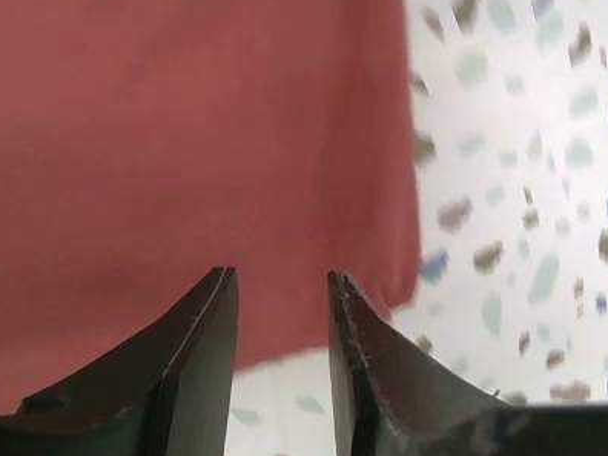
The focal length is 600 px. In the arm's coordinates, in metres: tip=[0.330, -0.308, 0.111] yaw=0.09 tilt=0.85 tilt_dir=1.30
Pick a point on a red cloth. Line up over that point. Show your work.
Red cloth: at (111, 46)
Going straight down, the gripper lands at: (209, 237)
Offset right in the picture ≈ -0.034 m
Offset up in the picture ≈ 0.066 m
Picture right, in the arm's axes = (cos(yaw), sin(yaw)) = (cos(0.09), sin(0.09)) = (0.996, 0.090)
Picture up, in the arm's axes = (-sin(yaw), cos(yaw)) = (-0.090, 0.996)
Move = offset right × picture right + offset up × picture up = -0.034 × (0.996, 0.090) + 0.066 × (-0.090, 0.996) = (-0.040, 0.063) m
Target = tip + move = (0.330, -0.308) + (-0.040, 0.063) = (0.290, -0.245) m
Distance to move = √((-0.040)² + 0.063²) = 0.075 m
Lined up before moving (within 0.02 m)? 0.075 ≥ 0.02, so no
